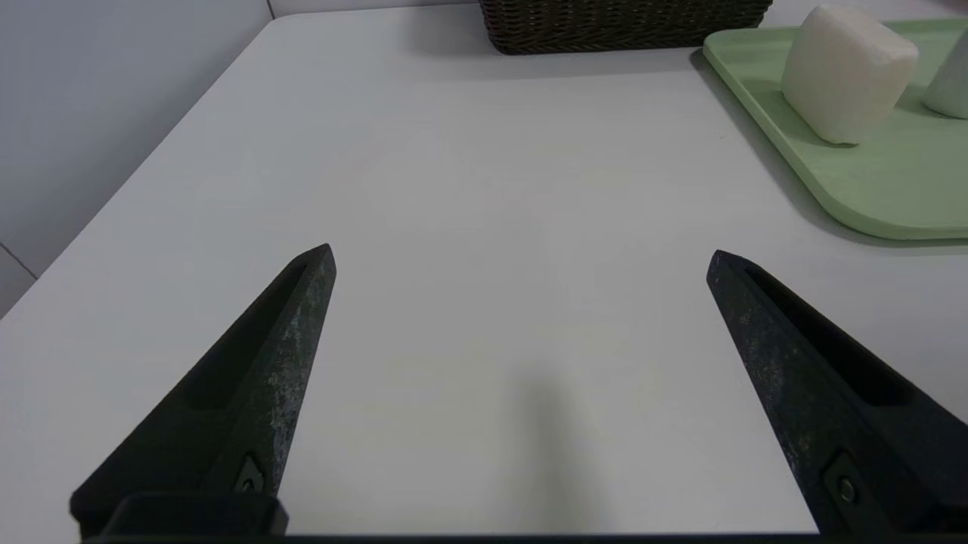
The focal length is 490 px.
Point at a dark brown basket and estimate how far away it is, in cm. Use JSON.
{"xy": [621, 23], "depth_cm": 40.5}
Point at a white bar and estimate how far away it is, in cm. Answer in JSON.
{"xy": [847, 72], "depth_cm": 28.2}
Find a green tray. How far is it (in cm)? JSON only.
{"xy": [869, 204], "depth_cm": 26.2}
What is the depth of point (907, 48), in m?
0.259
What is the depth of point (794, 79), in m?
0.327
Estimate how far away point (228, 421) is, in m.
0.070
